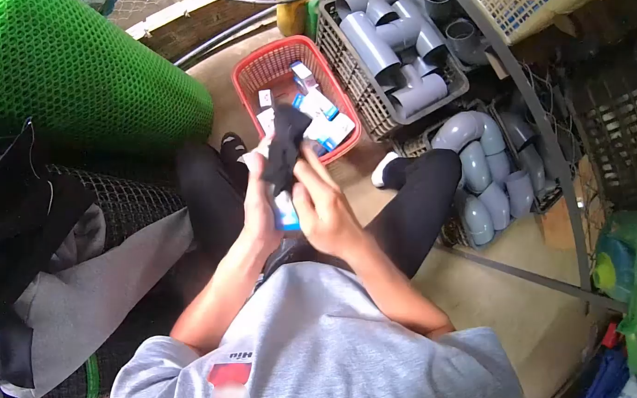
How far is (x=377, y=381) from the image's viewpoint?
222mm

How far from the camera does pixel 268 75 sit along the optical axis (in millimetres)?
1066

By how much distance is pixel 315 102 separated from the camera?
3.232 feet

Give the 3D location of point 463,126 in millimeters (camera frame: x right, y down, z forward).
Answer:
(484, -224, 834)

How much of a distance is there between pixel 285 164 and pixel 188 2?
3.468ft

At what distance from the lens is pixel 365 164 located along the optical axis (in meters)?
1.141

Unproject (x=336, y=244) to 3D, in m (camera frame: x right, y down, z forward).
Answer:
(0.024, 0.061, 0.376)

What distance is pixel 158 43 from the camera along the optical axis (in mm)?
972

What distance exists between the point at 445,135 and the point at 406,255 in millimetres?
462

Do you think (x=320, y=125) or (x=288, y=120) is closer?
(x=288, y=120)

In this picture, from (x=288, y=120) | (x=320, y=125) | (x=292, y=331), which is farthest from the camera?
(x=320, y=125)

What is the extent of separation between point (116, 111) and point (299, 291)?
628 millimetres

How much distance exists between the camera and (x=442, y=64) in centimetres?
83.2

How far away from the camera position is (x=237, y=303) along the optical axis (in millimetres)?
399

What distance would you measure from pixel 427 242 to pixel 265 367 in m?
0.488

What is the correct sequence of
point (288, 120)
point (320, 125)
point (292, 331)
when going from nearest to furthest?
1. point (292, 331)
2. point (288, 120)
3. point (320, 125)

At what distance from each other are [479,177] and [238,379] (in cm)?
92.6

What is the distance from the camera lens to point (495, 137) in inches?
33.69

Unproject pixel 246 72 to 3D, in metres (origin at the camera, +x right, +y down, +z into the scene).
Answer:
(-0.256, -0.465, 0.960)

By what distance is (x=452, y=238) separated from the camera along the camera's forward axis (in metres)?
1.017

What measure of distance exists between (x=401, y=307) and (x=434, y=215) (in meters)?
0.290
